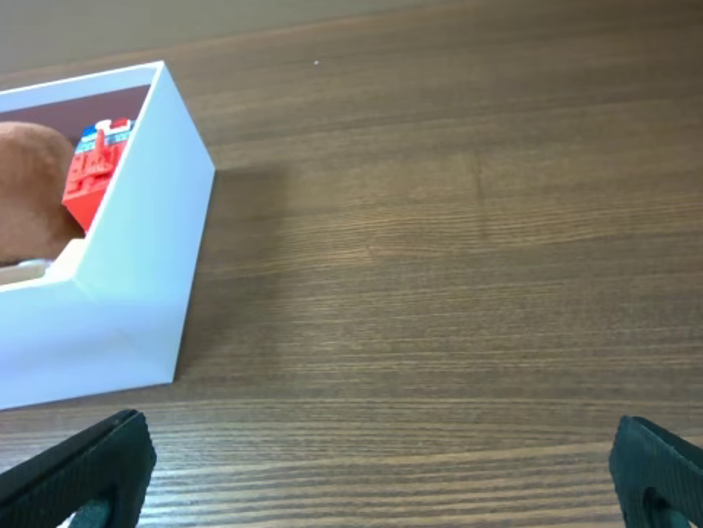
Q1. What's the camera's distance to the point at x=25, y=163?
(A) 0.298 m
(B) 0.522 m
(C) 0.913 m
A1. A

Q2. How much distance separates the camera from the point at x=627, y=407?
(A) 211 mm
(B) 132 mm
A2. A

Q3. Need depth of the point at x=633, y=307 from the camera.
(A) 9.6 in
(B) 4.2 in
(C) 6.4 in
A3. A

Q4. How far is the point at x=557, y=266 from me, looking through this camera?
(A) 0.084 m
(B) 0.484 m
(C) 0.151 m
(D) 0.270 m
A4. D

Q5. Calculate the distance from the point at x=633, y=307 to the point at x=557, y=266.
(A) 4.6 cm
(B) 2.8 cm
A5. A

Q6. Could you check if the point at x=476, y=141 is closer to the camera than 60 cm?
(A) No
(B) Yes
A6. B

